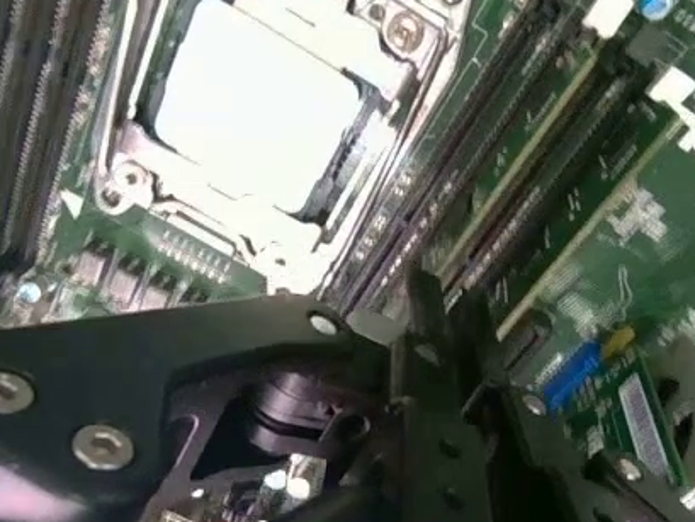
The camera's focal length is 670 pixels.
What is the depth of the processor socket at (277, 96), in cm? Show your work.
Real size ~ 6.9 cm
Edges: (143, 47), (408, 144)
Apparent size = sqrt((408 - 143)**2 + (144 - 47)**2) = 282 px
Depth = focal length * real size / apparent size = 670 * 6.9 / 282 = 16.4 cm
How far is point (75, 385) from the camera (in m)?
0.076
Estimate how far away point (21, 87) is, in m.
0.176
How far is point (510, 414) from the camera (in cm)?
12.0
